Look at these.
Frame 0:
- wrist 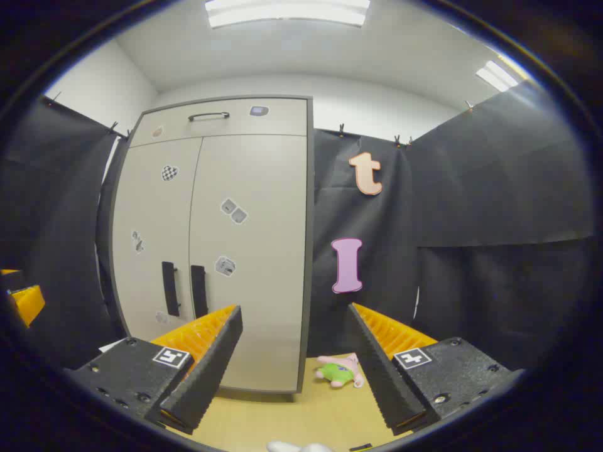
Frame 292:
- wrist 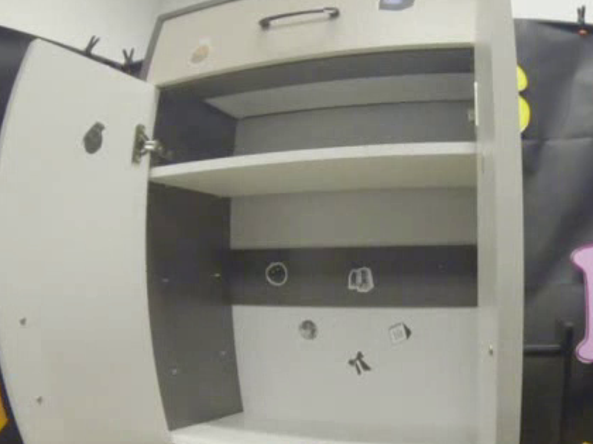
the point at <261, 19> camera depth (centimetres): 62.4
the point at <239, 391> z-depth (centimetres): 93.6
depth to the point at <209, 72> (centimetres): 63.8
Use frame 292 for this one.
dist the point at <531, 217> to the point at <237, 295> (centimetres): 69.0
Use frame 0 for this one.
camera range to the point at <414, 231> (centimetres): 104.6
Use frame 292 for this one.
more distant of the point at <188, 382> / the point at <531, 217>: point at <531, 217>
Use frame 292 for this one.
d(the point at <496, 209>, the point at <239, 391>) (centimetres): 85.3
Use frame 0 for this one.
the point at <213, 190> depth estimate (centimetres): 41.2
